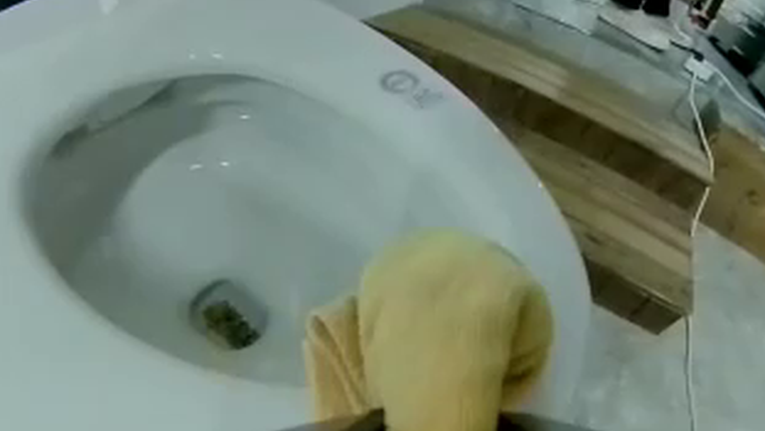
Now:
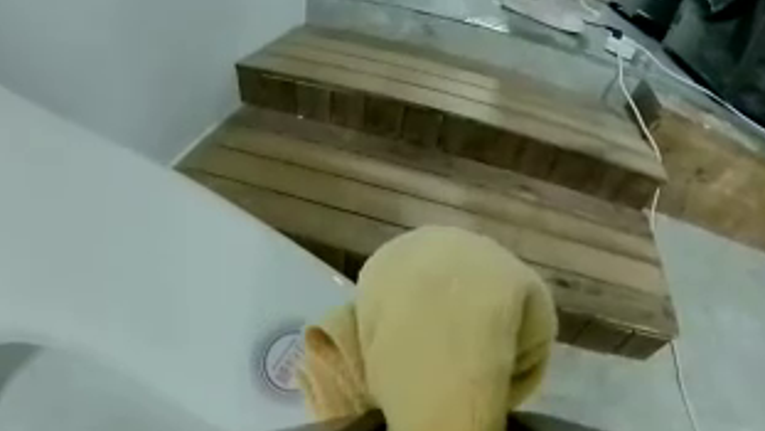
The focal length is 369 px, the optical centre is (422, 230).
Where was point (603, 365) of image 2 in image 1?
[617, 328]
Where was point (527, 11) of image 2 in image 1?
[620, 24]
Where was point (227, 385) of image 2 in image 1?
[366, 85]
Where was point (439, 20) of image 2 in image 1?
[537, 18]
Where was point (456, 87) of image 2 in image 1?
[539, 71]
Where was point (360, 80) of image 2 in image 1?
[460, 51]
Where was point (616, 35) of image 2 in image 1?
[697, 58]
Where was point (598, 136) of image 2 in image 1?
[657, 135]
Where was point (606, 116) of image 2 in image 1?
[670, 124]
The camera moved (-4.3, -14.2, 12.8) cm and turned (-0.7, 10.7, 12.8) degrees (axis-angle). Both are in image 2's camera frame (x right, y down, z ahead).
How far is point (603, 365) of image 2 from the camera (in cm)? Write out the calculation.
In image 1: (617, 328)
Lens distortion: too large to triangulate
Depth ≈ 62.3 cm
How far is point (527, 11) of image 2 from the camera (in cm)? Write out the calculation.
In image 1: (620, 24)
Lens distortion: too large to triangulate
Depth ≈ 104.8 cm
